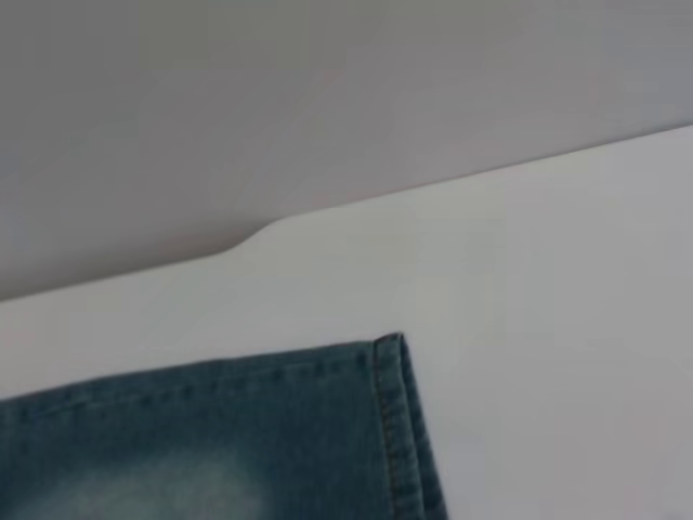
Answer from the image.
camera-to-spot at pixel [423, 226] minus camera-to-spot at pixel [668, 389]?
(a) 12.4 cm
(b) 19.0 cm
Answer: a
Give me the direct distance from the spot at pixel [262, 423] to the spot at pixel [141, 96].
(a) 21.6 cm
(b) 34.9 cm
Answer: a
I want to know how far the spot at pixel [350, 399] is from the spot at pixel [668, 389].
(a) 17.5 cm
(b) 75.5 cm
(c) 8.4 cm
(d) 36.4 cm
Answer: a
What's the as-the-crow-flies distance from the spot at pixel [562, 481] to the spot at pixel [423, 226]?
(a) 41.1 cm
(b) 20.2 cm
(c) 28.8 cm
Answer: b
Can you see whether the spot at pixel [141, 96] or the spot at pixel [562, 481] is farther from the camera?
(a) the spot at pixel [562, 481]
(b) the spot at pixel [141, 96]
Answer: b
